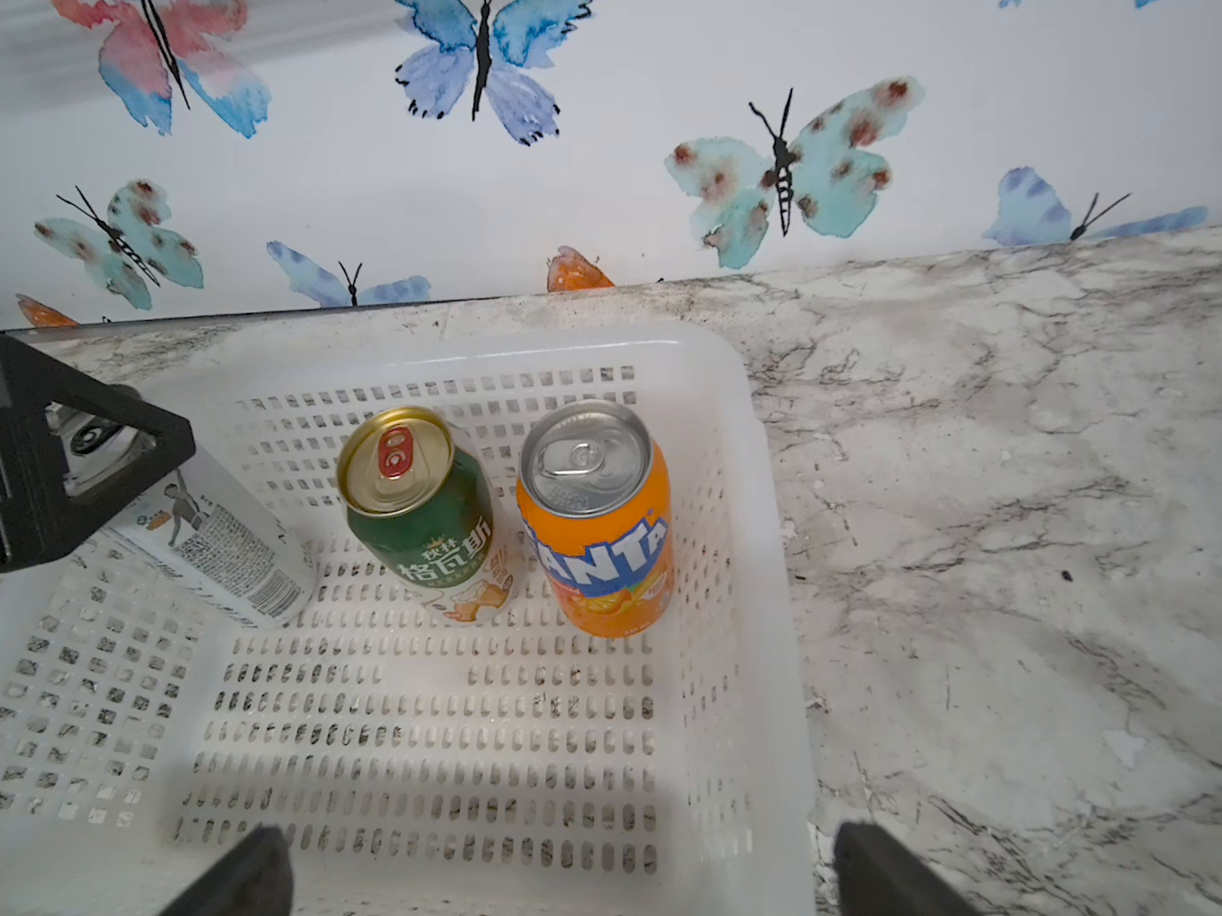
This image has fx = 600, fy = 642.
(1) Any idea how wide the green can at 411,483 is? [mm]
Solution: 56
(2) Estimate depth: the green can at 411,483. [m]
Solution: 0.247
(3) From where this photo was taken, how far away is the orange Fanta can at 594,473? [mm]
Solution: 231
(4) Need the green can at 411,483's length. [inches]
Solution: 4.3
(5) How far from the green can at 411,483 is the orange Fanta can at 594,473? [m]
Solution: 0.076
